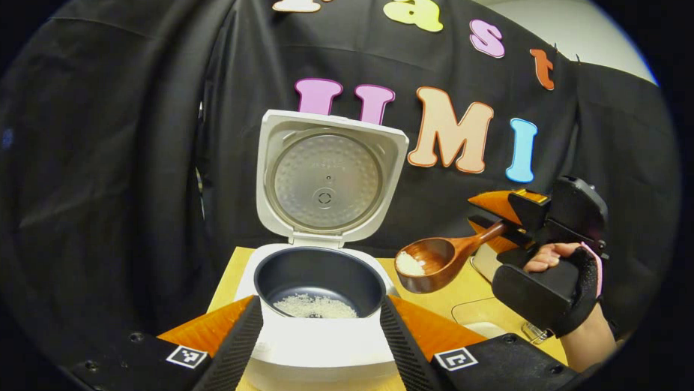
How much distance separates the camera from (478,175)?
33.58 inches

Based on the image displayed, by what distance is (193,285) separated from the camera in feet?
2.086

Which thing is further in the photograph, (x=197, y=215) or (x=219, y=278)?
(x=219, y=278)

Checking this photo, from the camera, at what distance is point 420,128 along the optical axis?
76.9 cm

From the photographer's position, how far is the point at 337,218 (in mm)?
426

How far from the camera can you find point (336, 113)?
0.752m

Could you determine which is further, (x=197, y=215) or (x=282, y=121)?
(x=197, y=215)

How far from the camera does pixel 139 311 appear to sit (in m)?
0.399

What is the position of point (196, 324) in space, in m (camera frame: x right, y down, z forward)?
(-0.076, 0.078, 0.089)

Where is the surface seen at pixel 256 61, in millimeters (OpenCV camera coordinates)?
(-280, -497, 619)

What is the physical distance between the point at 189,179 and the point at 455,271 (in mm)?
693

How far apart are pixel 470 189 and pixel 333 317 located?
76.0cm

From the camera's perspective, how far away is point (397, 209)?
2.831 feet

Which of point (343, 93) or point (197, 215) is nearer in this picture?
point (197, 215)

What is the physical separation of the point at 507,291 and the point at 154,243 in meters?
0.745

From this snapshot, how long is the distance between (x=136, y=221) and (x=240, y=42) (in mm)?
676

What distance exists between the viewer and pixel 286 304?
37.8cm

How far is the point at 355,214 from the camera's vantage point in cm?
42.8

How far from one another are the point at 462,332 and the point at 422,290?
0.156 meters

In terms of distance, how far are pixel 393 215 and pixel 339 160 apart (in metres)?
0.546

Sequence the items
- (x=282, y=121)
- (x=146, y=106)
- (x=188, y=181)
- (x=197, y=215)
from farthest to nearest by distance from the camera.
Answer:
1. (x=197, y=215)
2. (x=188, y=181)
3. (x=146, y=106)
4. (x=282, y=121)

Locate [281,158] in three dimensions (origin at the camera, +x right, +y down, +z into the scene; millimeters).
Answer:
(-101, -65, 357)

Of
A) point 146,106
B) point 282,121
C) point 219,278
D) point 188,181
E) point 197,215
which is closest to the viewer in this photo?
point 282,121
